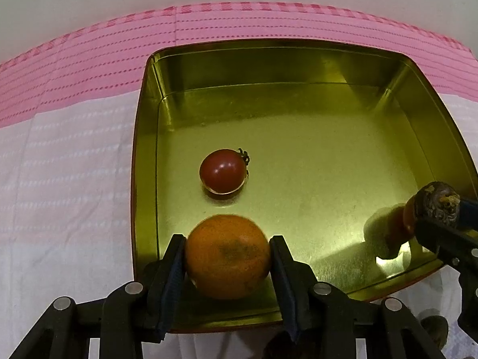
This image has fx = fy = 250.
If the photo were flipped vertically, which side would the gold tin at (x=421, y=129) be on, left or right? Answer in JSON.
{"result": "right"}
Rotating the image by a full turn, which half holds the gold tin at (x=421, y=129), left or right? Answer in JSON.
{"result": "right"}
